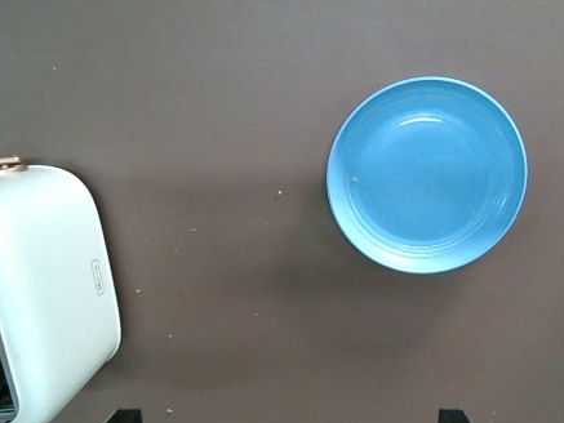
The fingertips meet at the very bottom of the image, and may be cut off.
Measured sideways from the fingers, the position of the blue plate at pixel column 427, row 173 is 0.12 m right.
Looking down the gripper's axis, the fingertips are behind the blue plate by 0.36 m.
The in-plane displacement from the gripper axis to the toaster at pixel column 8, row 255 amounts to 0.24 m left and 0.02 m up.
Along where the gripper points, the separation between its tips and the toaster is 0.23 m.
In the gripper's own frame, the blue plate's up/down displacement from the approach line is 0.09 m up.
